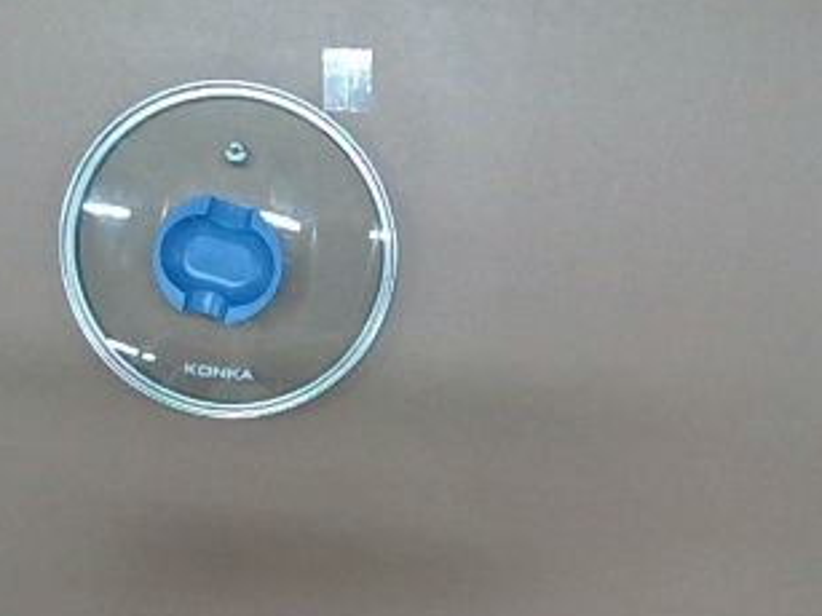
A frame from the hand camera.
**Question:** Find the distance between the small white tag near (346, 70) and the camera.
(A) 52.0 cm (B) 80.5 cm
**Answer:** A

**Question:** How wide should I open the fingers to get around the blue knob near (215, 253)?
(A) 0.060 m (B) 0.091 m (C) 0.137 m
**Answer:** A

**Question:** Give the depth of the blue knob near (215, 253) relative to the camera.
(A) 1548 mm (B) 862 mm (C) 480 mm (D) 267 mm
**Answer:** C

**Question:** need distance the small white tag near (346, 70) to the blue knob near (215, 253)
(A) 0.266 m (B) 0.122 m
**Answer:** B

